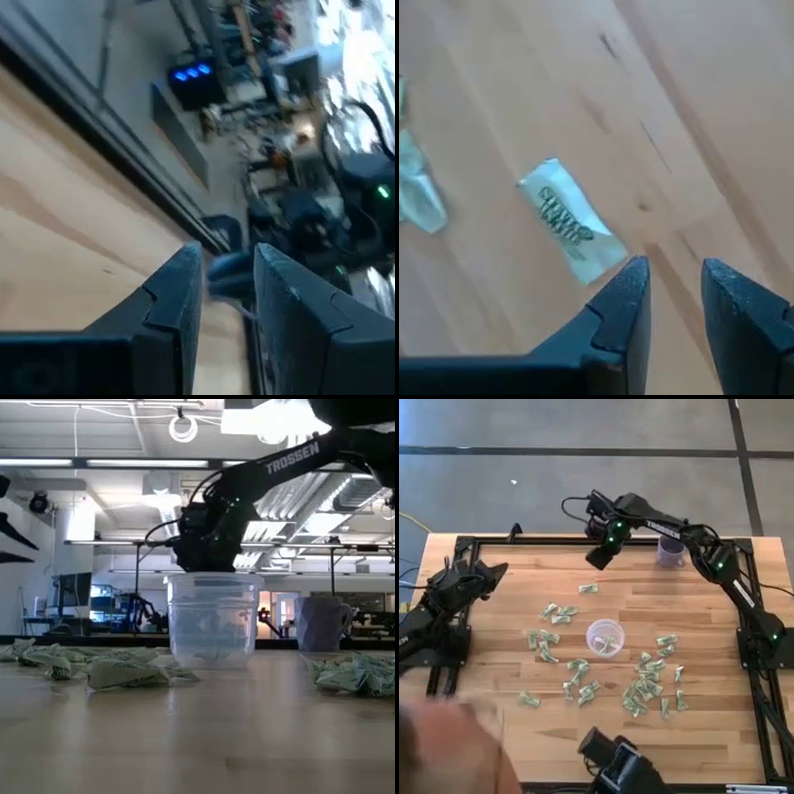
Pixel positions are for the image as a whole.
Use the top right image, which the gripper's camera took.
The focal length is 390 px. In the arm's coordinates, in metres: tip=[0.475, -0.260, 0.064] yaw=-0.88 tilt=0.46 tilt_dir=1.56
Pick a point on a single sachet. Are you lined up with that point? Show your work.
Single sachet: at (567, 233)
Where the gripper would land: (720, 238)
Offset right in the image: about -0.072 m
Offset up in the image: about 0.000 m
Image right, in the arm's axes = (cos(yaw), sin(yaw)) = (cos(-0.88), sin(-0.88)) = (0.637, -0.771)
Image up, in the arm's axes = (-sin(yaw), cos(yaw)) = (0.771, 0.637)
Move = offset right * image right + offset up * image up = -0.072 * (0.637, -0.771) + 0.000 * (0.771, 0.637) = (-0.046, 0.056) m
Goal = tip + move = (0.475, -0.260) + (-0.046, 0.056) = (0.429, -0.204) m
Length of the move = sqrt((-0.046)^2 + 0.056^2) = 0.072 m
Lined up (within 0.02 m)? 0.072 >= 0.02, so no
